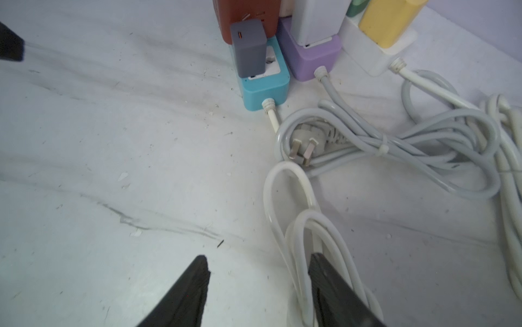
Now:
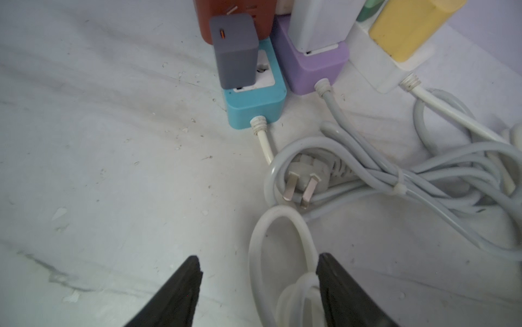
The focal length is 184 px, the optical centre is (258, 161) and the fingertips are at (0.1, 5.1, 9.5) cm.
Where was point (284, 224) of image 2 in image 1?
[291, 181]
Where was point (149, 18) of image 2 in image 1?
[178, 28]
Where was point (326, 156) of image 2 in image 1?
[322, 126]
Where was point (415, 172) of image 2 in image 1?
[399, 137]
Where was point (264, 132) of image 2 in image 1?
[273, 111]
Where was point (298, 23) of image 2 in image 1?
[297, 22]
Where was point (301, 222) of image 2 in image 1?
[302, 173]
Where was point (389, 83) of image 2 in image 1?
[378, 67]
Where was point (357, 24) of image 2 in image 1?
[348, 19]
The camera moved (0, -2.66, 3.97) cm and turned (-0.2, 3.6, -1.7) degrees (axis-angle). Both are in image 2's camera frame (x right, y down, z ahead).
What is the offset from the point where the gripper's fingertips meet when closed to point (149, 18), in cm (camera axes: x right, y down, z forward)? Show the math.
In image 1: (178, 28)
Lens distortion: small
With the camera's turn undone = (178, 28) rotated by (0.2, -3.6, 1.7) degrees = (168, 21)
Parallax in x = 168 − 149 = 19 px
Pixels from centre = 168 − 258 = -90 px
Depth = (focal length × move right − pixels from centre × move ahead) ÷ parallax = (184 × 0 − (-90) × 3.97) ÷ 19 = (0 − (-357.3)) ÷ 19 = 357.3 ÷ 19 = 18.8 cm
Right of the camera ≈ -11.2 cm
Down from the camera ≈ -13.6 cm
From the fingertips = (right, down, depth) − fingertips = (-11.2, -13.6, 18.8) − (0.1, 5.1, 9.5) = (-11.3, -18.7, 9.3) cm
Is that point where the fingertips would close? no
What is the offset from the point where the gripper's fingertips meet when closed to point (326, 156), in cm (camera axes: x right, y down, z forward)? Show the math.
In image 1: (322, 126)
Lens distortion: small, but non-square pixels can throw off triangulation
Depth by eye ≈ 13.4 cm
Right of the camera = (x − centre x) × depth ÷ focal length = (326 − 258) × 13.4 ÷ 184 = 5.0 cm
Down from the camera = (y − centre y) × depth ÷ focal length = (156 − 161) × 13.4 ÷ 184 = -0.4 cm
From the fingertips = (right, down, depth) − fingertips = (5.0, -0.4, 13.4) − (0.1, 5.1, 9.5) = (4.9, -5.5, 3.9) cm
Is that point where the fingertips would close? no
